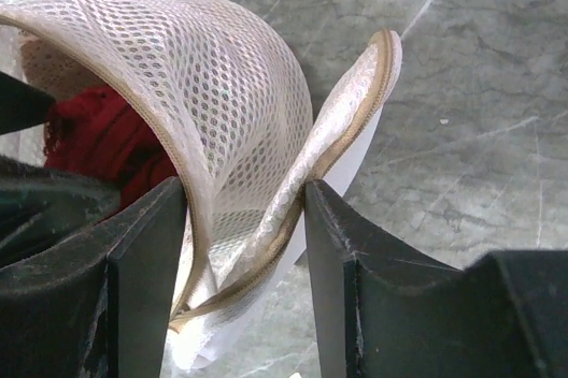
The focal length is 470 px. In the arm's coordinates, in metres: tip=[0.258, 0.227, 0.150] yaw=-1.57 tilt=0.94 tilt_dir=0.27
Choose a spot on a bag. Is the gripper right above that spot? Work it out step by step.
Bag: at (193, 58)
Spot straight below the gripper: (333, 167)
Gap right in the picture ≈ -0.033 m
Gap up in the picture ≈ 0.048 m
Picture right, in the arm's axes = (cos(yaw), sin(yaw)) = (cos(-1.57), sin(-1.57)) = (0.001, -1.000)
Picture up, in the arm's axes = (-sin(yaw), cos(yaw)) = (1.000, 0.001)
Move = gap right × picture right + gap up × picture up = -0.033 × (0.001, -1.000) + 0.048 × (1.000, 0.001) = (0.048, 0.033) m
Goal = tip + move = (0.258, 0.227) + (0.048, 0.033) = (0.306, 0.260) m
Length of the move = √(0.048² + 0.033²) = 0.058 m
Lined up (within 0.02 m)? 0.058 ≥ 0.02, so no
